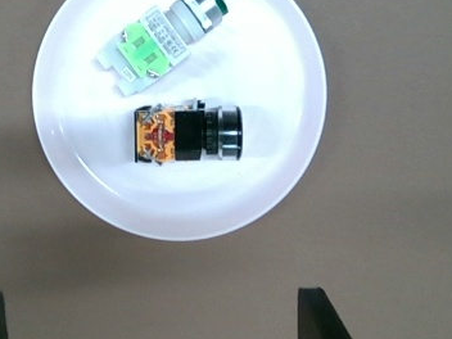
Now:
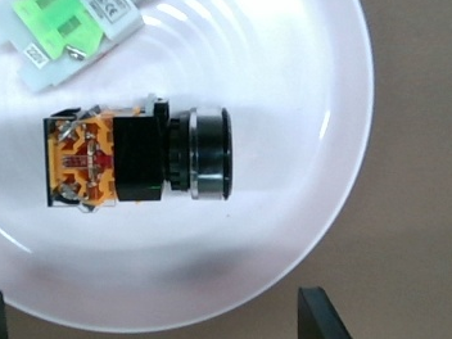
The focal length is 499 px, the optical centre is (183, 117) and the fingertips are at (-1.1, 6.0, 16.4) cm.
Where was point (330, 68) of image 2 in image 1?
[301, 83]
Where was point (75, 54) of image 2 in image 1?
[152, 74]
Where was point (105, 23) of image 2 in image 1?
[171, 57]
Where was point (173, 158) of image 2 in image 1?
[209, 135]
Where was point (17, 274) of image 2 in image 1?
[110, 205]
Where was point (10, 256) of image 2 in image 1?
[106, 194]
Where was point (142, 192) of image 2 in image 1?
[189, 155]
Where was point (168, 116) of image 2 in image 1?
[205, 110]
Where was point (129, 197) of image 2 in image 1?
[181, 157]
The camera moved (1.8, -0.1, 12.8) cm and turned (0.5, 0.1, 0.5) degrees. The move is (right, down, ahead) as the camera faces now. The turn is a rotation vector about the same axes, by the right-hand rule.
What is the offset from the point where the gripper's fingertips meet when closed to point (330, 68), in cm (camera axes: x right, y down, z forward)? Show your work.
Match in image 1: (301, 83)
Lens distortion: small
With the camera's turn undone = (301, 83) rotated by (-0.5, -0.1, -0.5) degrees = (300, 86)
Shift in x = 300 - 330 = -30 px
Pixels from centre = 300 - 183 = 117 px
Depth = (focal length * move right - pixels from centre * move ahead) / shift = (499 * 1.8 - 117 * 12.8) / (-30) = (898.2 - 1497.6) / (-30) = -599.4 / (-30) = 20.0 cm
Right of the camera = (x - centre x) * depth / focal length = (330 - 183) * 20.0 / 499 = 5.9 cm
Down from the camera = (y - centre y) * depth / focal length = (68 - 117) * 20.0 / 499 = -2.0 cm
From the fingertips = (right, down, depth) - fingertips = (5.9, -2.0, 20.0) - (-1.1, 6.0, 16.4) = (7.0, -8.0, 3.6) cm
Between the fingers? no
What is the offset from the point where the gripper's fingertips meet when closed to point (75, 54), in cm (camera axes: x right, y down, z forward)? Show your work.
Match in image 1: (152, 74)
Lens distortion: small
With the camera's turn undone = (152, 74) rotated by (-0.5, -0.1, -0.5) degrees = (151, 79)
Shift in x = 151 - 75 = 76 px
Pixels from centre = 151 - 183 = -32 px
Depth = (focal length * move right - pixels from centre * move ahead) / shift = (499 * 1.8 - (-32) * 12.8) / 76 = (898.2 - (-409.6)) / 76 = 1307.8 / 76 = 17.2 cm
Right of the camera = (x - centre x) * depth / focal length = (75 - 183) * 17.2 / 499 = -3.7 cm
Down from the camera = (y - centre y) * depth / focal length = (54 - 117) * 17.2 / 499 = -2.2 cm
From the fingertips = (right, down, depth) - fingertips = (-3.7, -2.2, 17.2) - (-1.1, 6.0, 16.4) = (-2.6, -8.2, 0.8) cm
Between the fingers? no
